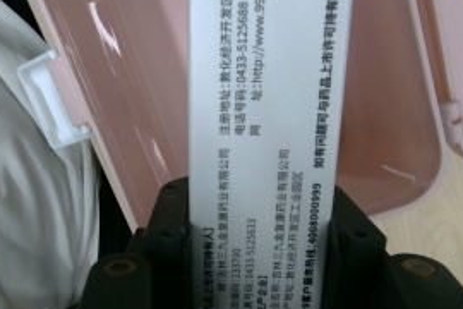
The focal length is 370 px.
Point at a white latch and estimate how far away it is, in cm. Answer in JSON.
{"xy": [62, 134], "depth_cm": 20.2}
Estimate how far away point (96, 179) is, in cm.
36.8
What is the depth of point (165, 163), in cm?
30.9
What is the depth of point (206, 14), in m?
0.070
